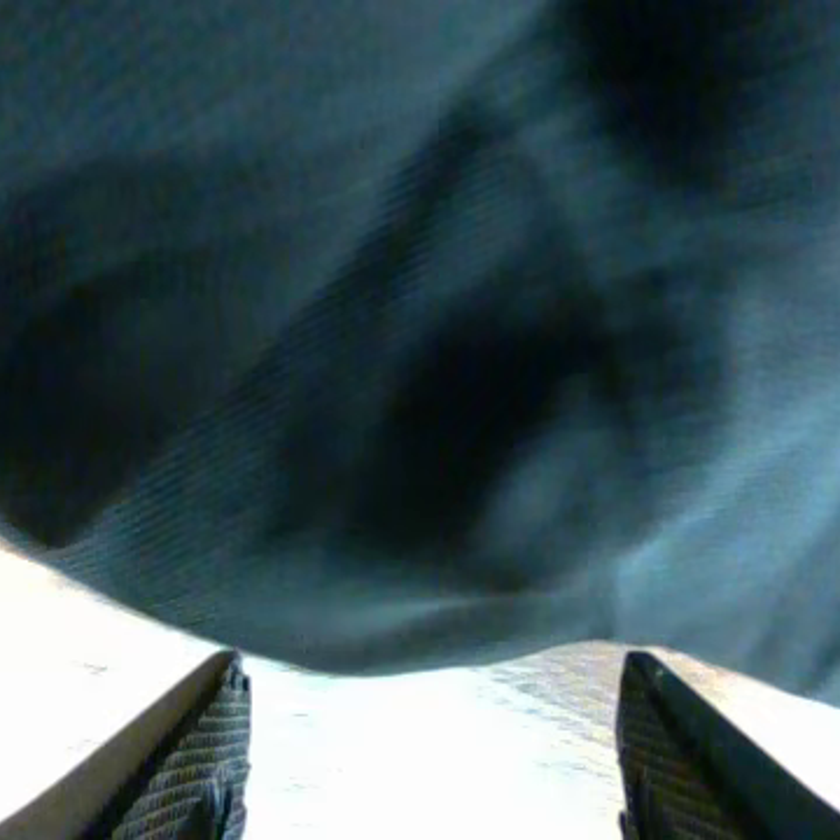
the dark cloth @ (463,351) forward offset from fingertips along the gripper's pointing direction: 4 cm
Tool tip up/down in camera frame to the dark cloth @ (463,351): up
